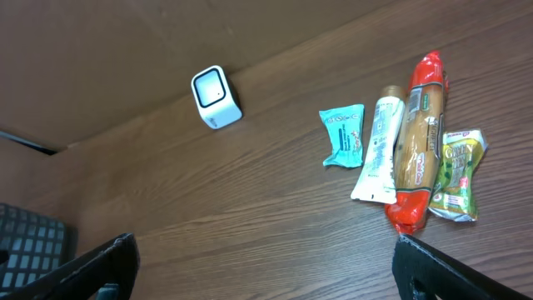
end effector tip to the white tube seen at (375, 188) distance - 379 millimetres
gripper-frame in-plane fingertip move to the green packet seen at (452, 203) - 255 millimetres to the right, 148 millimetres down
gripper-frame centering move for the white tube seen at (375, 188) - 175 millimetres to the right, 164 millimetres down
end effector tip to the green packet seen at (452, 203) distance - 375 millimetres
